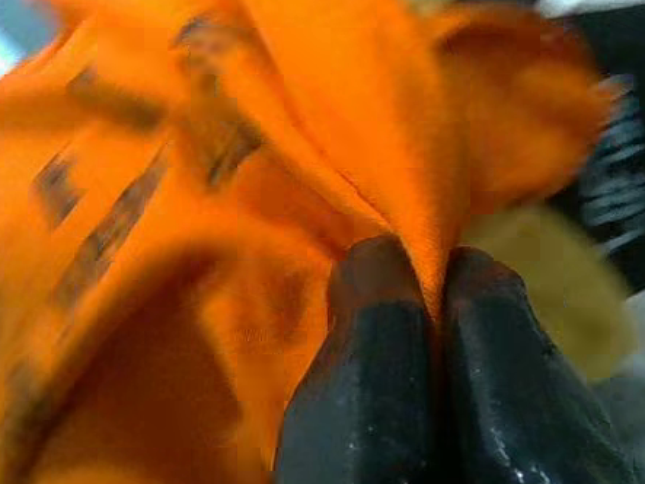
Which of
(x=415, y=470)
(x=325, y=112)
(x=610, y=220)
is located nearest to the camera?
(x=415, y=470)

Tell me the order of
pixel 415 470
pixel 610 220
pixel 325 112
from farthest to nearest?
pixel 610 220
pixel 325 112
pixel 415 470

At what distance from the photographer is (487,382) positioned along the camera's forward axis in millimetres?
60

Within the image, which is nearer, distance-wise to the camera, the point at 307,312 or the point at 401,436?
the point at 401,436

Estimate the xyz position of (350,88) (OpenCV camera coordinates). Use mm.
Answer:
(4, -24, 94)

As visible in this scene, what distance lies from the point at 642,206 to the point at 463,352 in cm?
23.1

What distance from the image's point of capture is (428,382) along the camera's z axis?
0.063 meters

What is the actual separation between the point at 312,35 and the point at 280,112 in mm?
15

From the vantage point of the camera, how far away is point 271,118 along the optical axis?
0.110 metres

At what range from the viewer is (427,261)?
77 millimetres

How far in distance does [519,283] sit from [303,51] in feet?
0.181

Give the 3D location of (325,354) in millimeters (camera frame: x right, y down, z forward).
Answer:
(0, 13, 68)

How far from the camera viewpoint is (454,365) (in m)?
0.065

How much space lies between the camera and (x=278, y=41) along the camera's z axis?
0.352 ft

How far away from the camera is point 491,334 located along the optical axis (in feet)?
0.212

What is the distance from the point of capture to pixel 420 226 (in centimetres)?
8.0

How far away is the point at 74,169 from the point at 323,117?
0.093 meters

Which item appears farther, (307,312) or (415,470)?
(307,312)

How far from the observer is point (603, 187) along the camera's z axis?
24.8 centimetres

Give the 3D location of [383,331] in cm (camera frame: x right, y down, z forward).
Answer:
(0.7, 1.0, 6.6)

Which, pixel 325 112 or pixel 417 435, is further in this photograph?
pixel 325 112
